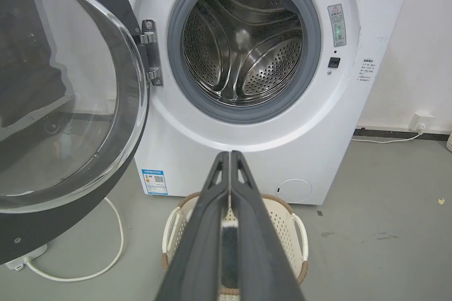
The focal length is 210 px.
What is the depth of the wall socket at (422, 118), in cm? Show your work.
Real size ≈ 10.5 cm
Endpoints: (416, 131), (426, 112)
Size in pixels = √((426 - 416)² + (131 - 112)²) = 21 px
Depth = focal length × real size / size in pixels = 210 × 10.5 / 21 = 105.0 cm
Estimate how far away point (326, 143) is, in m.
0.55
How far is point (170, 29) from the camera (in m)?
0.43
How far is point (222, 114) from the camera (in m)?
0.54
